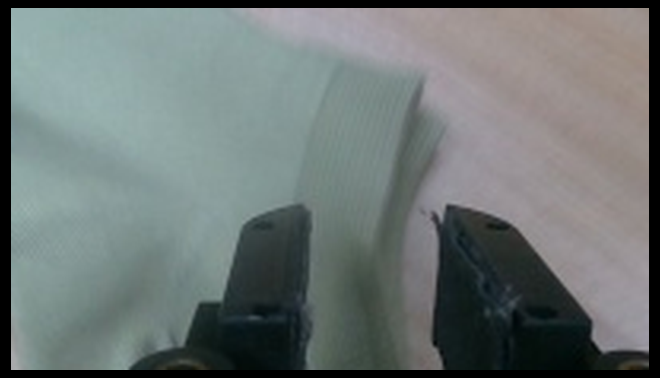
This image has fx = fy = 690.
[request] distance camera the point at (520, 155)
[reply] ~6.2 inches
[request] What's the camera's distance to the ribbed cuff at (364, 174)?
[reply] ~5.7 inches
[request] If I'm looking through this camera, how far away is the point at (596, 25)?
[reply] ~6.7 inches
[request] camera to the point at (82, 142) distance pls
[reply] ~5.9 inches
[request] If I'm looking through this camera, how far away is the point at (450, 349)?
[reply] ~3.8 inches
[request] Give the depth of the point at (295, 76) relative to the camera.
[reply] ~6.4 inches
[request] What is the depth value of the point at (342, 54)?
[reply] ~6.5 inches
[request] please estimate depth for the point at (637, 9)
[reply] ~6.8 inches
